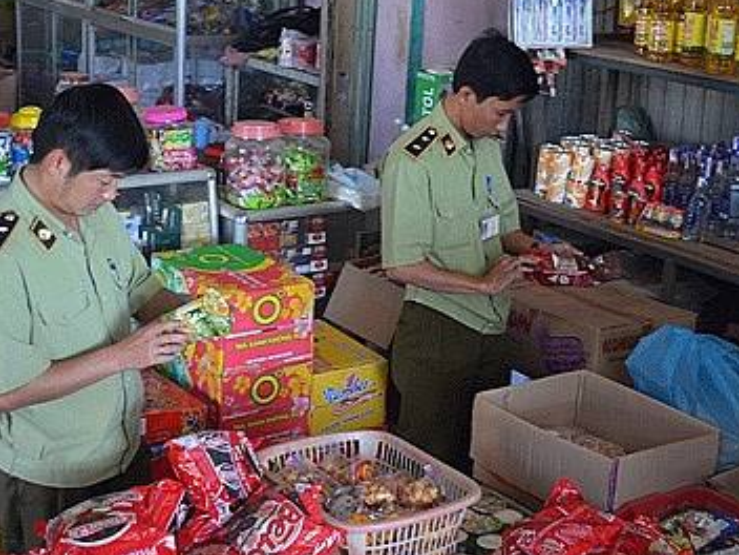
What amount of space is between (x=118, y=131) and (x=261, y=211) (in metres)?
1.86

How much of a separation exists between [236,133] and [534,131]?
5.46 ft

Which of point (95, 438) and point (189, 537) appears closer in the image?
point (189, 537)

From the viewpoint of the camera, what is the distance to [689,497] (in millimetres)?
2799

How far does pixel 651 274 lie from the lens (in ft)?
16.2

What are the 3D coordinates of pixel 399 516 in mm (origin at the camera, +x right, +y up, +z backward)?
(56, -435, -2301)

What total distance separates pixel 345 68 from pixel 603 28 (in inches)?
47.6

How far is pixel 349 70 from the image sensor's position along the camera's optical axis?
5268 millimetres

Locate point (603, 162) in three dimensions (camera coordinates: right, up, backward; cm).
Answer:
(92, 45, -487)

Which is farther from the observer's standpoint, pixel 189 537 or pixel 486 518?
pixel 486 518

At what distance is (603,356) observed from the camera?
3.99 m

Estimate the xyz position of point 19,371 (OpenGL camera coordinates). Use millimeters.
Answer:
(-700, -187, -2570)

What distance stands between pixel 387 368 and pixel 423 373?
219 mm

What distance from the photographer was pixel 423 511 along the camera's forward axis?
230 centimetres

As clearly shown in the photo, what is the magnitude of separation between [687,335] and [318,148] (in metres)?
1.67

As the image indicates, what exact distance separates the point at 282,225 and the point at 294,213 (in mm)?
63

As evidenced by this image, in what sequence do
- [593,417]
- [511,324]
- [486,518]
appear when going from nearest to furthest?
[486,518], [593,417], [511,324]

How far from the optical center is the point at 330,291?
4.70 meters

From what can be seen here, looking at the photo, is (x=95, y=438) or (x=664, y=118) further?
(x=664, y=118)

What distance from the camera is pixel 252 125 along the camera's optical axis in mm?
4379

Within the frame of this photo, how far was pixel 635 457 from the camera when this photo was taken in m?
2.74

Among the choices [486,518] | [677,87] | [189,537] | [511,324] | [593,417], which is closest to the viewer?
[189,537]

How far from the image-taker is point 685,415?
10.0ft
